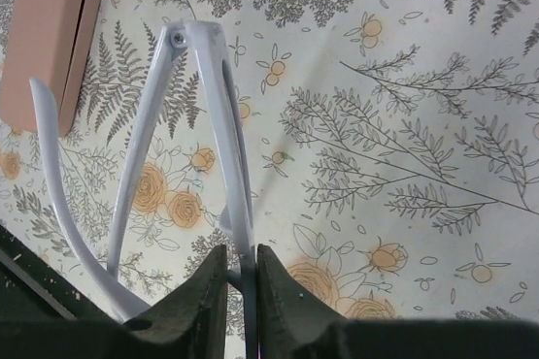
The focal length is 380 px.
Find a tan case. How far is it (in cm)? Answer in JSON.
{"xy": [58, 1], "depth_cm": 29.6}
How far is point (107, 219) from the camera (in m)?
0.317
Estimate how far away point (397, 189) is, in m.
0.216
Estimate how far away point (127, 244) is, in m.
0.307
